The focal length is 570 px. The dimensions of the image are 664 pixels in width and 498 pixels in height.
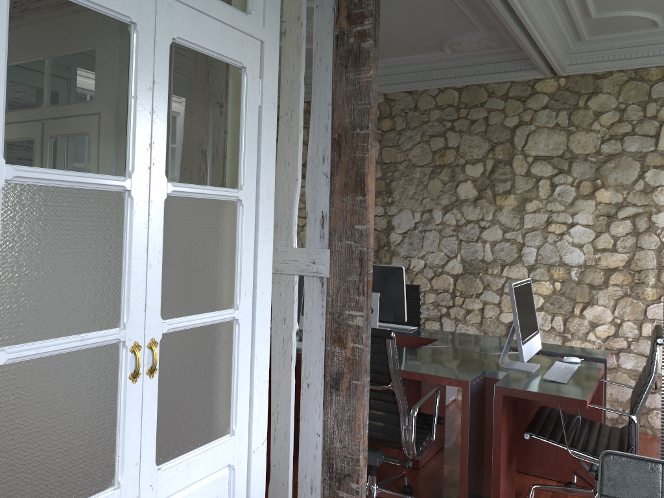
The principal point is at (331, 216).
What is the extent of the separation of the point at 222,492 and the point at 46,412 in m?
0.83

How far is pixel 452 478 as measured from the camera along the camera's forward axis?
344 cm

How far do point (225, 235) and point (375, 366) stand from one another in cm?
110

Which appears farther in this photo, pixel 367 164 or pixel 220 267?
pixel 367 164

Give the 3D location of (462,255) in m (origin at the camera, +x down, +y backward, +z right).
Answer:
(0.34, -5.08, 1.15)

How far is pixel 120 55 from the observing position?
1.63 m

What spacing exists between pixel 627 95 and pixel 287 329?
3.46 m

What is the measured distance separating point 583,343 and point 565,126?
5.76 feet

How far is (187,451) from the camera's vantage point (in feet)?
6.19

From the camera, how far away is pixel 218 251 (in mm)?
2001

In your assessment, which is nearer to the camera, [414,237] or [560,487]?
[560,487]

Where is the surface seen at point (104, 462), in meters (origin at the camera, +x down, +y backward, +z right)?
(0.69, -1.60, -0.64)

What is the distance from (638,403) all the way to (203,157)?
89.7 inches

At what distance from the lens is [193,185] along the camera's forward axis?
1.89 m

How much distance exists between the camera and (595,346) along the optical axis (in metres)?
4.52

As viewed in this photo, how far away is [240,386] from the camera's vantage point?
2.09 meters

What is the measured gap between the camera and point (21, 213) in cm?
138

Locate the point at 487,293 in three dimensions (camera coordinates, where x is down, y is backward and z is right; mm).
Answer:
(660, -4952, 1339)

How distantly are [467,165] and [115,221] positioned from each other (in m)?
3.92

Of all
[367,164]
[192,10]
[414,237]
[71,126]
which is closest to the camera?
[71,126]

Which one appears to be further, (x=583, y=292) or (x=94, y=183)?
(x=583, y=292)

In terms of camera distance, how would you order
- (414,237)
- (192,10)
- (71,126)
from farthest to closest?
(414,237), (192,10), (71,126)

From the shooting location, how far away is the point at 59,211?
147 centimetres
